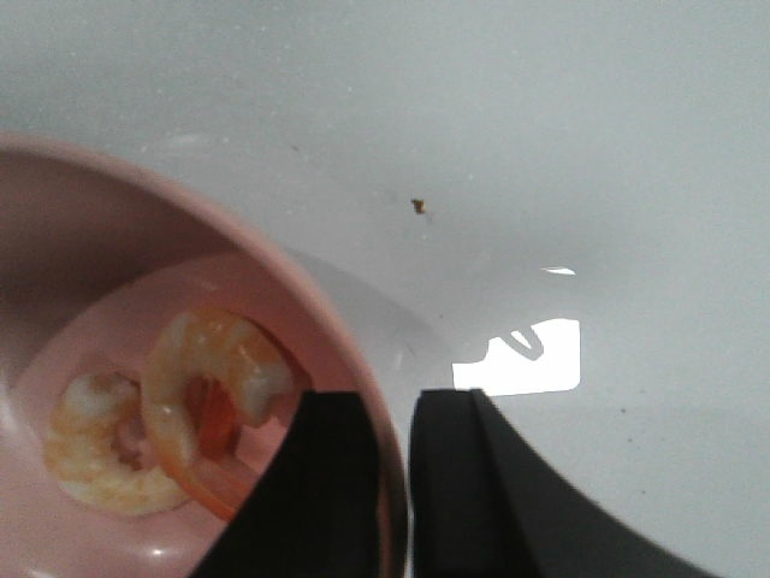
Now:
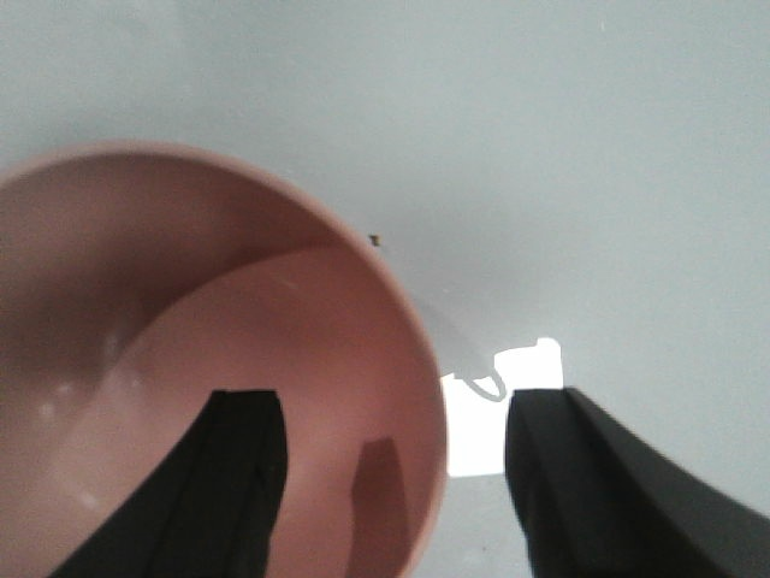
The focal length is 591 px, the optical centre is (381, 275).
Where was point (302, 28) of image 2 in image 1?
out of view
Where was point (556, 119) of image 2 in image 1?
[656, 44]
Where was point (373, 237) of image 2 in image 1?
[418, 203]
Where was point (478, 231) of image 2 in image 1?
[546, 192]
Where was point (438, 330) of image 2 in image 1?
[491, 313]
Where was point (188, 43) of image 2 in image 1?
out of view
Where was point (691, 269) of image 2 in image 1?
out of view
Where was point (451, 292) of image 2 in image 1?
[509, 267]
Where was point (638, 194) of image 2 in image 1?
[756, 143]
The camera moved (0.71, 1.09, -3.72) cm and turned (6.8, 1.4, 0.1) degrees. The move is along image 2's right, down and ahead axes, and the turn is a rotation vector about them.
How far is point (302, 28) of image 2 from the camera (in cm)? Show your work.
Match in image 1: out of view, so can't triangulate
Depth ≈ 18.2 cm
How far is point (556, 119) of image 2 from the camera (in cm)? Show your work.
Match in image 1: (656, 44)
Lens distortion: small
With the camera's turn undone = (656, 44) rotated by (-6.8, -1.4, -0.1) degrees = (628, 123)
Disparity in x = 628 - 556 = 72 px
Pixels from centre = 628 - 381 = 247 px
Depth = (focal length · move right - pixels from centre · move ahead) / disparity = (591 · 0.71 - 247 · (-3.72)) / 72 = (419.61 - (-918.84)) / 72 = 1338.45 / 72 = 18.6 cm
